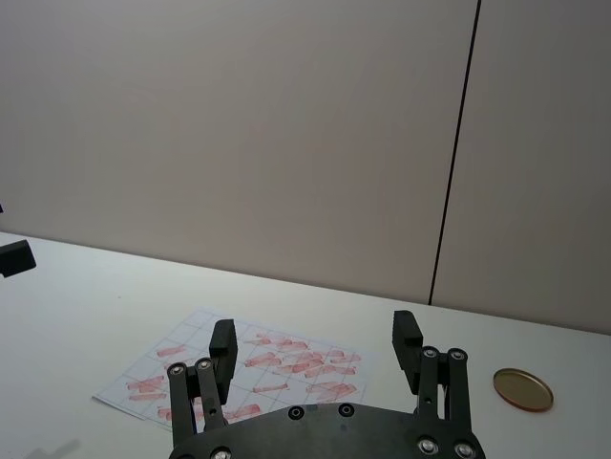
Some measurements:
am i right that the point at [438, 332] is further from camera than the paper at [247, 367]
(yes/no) yes
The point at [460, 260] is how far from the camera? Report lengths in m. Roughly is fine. It's about 0.61 meters away.
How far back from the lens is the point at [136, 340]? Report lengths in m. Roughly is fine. Around 0.54 meters.
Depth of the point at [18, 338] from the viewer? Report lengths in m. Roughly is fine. Looks like 0.54 meters.
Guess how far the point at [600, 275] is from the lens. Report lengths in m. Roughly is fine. Close to 0.56 meters.
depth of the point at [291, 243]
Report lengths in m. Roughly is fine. 0.68 meters, roughly.
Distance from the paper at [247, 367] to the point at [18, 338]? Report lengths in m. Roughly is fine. About 0.34 meters apart.
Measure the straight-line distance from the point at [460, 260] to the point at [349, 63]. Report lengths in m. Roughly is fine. About 0.35 meters apart.
